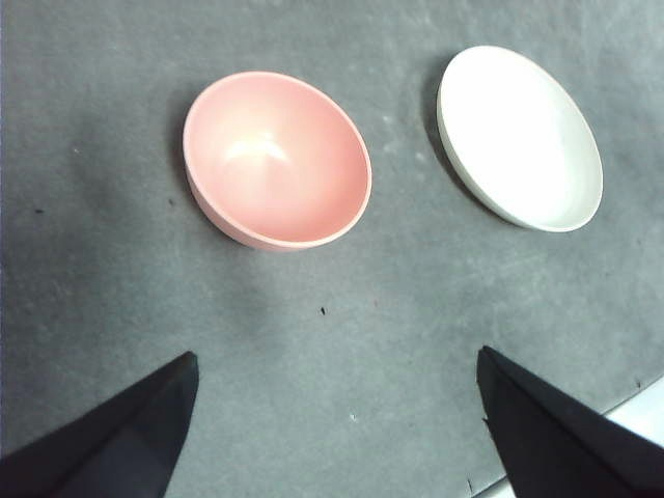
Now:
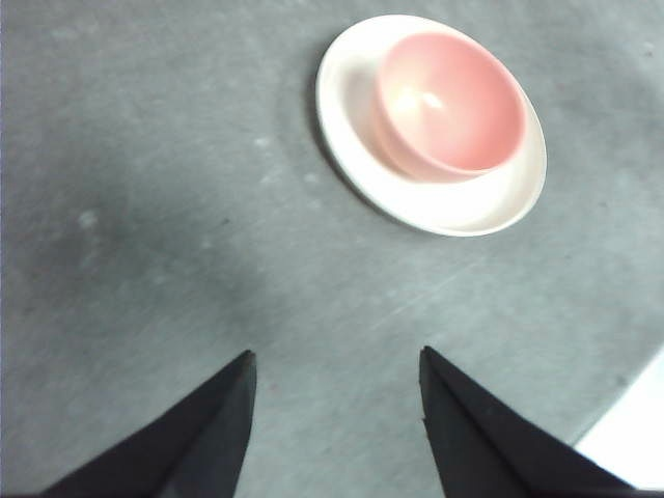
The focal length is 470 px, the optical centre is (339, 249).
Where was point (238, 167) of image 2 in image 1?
[368, 133]
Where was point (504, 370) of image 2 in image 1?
[549, 346]
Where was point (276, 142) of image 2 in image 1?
[398, 122]
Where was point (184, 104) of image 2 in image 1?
[335, 75]
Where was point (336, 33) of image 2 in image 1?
[452, 53]
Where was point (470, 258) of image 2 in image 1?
[532, 253]
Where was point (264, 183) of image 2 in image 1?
[385, 150]
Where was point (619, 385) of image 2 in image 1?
[637, 386]
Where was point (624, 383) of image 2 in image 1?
[640, 385]
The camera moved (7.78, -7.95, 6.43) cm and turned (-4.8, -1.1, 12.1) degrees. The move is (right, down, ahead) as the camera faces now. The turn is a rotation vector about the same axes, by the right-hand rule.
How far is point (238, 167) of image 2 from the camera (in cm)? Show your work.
Same point in image 1: (368, 133)
Lens distortion: small
Without the rotation = (368, 133) rotated by (4.8, 1.1, -12.1) degrees = (348, 86)
Shift in x = 348 - 238 = 110 px
Pixels from centre = 348 - 339 = 9 px
Depth = (focal length * move right - pixels from centre * move ahead) / shift = (470 * 7.78 - 9 * 6.43) / 110 = (3656.6 - 57.87) / 110 = 3598.73 / 110 = 32.7 cm
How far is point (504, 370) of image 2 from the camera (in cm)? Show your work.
Same point in image 1: (549, 346)
Lens distortion: small
Without the rotation = (549, 346) rotated by (4.8, 1.1, -12.1) degrees = (569, 260)
Shift in y = 260 - 370 = -110 px
Pixels from centre = 260 - 249 = 11 px
Depth = (focal length * move down - pixels from centre * move ahead) / shift = (470 * (-7.95) - 11 * 6.43) / (-110) = (-3736.5 - 70.73) / (-110) = -3807.23 / (-110) = 34.6 cm
